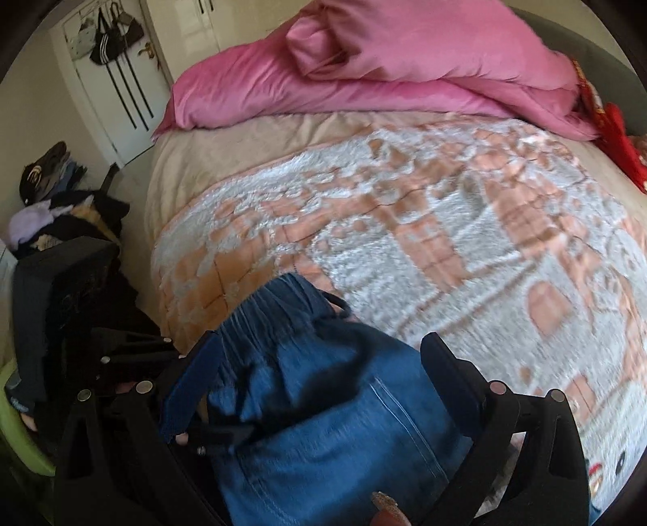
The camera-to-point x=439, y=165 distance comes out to 0.24 metres.
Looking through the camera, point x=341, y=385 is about 0.11 metres away.
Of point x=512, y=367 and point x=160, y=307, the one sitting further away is point x=160, y=307.
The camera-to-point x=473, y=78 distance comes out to 0.28 metres.
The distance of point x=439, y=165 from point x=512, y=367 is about 0.21 metres.
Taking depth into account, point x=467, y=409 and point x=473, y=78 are 0.50 metres apart.
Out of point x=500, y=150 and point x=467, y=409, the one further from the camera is point x=500, y=150.
